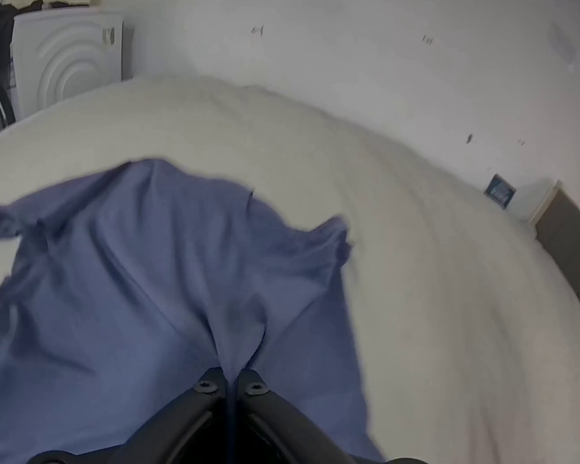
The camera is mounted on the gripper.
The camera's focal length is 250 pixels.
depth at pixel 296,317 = 19.8 cm.
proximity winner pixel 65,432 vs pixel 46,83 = Pixel 65,432.
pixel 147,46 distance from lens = 87.1 cm.
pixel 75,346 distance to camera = 12.0 cm.
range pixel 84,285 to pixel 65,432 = 11.6 cm.
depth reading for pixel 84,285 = 15.1 cm.
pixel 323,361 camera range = 17.9 cm.
